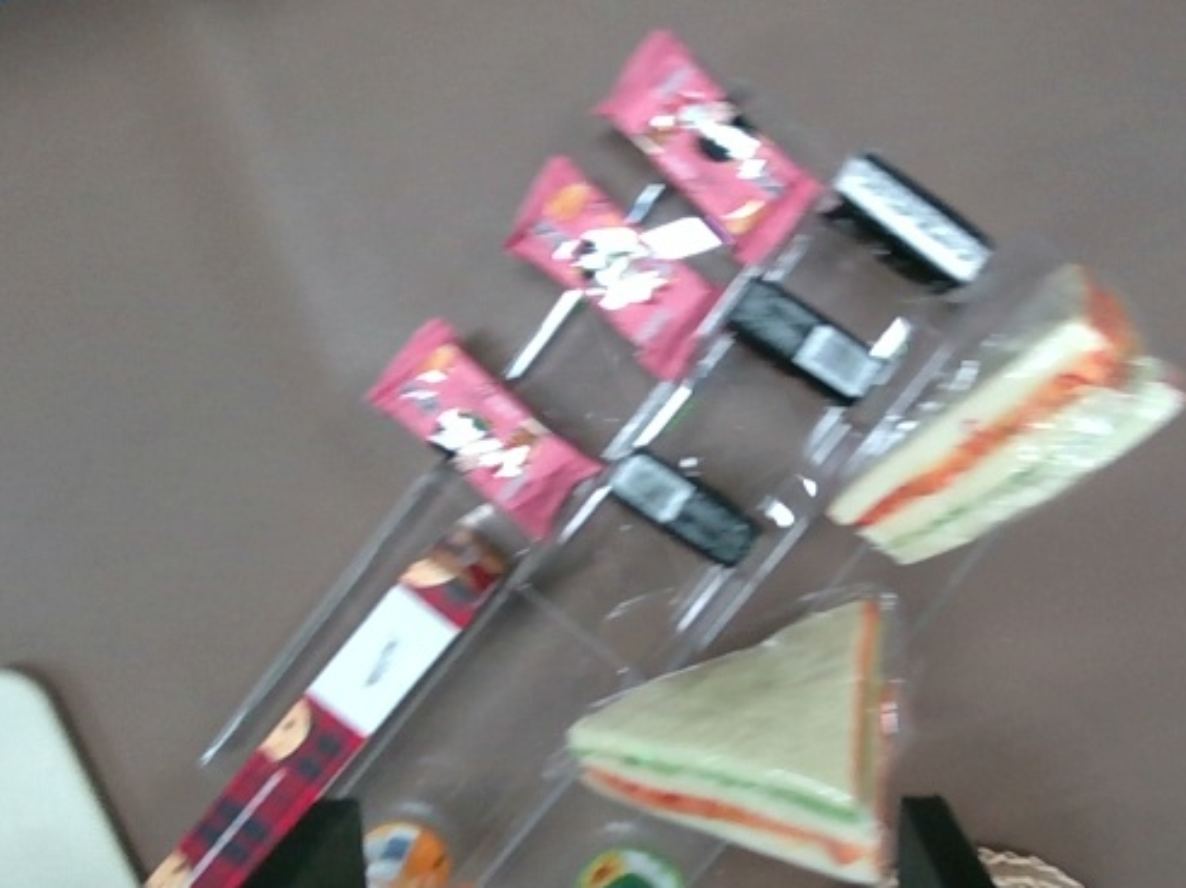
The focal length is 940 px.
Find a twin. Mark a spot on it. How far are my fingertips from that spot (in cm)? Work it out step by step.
Where the fingertips would meet: at (639, 808), depth ≈ 15.5 cm
Twin: at (1012, 419), depth ≈ 34.4 cm
Forward = object depth − fingertip depth = 34.4 − 15.5 = 18.9 cm
Right of the fingertips ≈ 12.6 cm
Down from the fingertips ≈ -7.8 cm
Total distance = √(forward² + right² + down²) = √(18.9² + 12.6² + (-7.8)²) = 24.0 cm
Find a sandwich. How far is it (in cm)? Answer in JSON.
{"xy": [758, 741], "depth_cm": 36.5}
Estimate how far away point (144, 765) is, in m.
0.59
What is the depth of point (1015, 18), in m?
0.55
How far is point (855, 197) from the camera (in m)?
0.42
